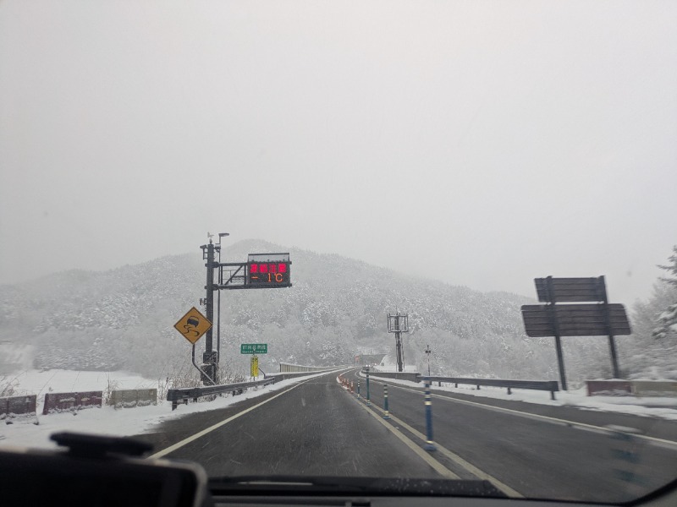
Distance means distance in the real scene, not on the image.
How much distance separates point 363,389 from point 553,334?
11282mm

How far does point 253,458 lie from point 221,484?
2.51 m

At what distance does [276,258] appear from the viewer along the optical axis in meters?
25.9

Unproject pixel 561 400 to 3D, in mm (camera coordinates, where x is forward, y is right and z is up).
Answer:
(16375, 8646, -5693)

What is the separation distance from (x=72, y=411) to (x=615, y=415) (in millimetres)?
15058

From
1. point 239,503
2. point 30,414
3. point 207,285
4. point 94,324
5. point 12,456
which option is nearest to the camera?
point 12,456

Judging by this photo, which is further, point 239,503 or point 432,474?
point 432,474

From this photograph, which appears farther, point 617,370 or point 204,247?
point 204,247

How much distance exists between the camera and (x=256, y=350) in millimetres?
37375

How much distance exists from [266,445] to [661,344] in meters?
27.4

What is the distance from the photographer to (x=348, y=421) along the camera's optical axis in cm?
1108

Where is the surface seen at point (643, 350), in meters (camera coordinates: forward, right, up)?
(26.59, 19.21, -6.10)

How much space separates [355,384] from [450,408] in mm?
18870

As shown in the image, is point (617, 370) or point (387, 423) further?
point (617, 370)

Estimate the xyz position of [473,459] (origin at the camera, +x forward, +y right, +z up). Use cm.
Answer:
(623, 199, -304)

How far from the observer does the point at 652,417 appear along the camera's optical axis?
11039 mm

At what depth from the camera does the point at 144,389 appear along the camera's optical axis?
14.8 metres

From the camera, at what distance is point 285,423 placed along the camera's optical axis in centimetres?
1066

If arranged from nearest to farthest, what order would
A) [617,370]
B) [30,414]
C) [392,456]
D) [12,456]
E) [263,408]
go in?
[12,456]
[392,456]
[30,414]
[263,408]
[617,370]

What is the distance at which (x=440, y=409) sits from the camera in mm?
13734

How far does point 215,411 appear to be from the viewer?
14523mm

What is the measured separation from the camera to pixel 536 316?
22719mm

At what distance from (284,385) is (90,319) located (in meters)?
57.8
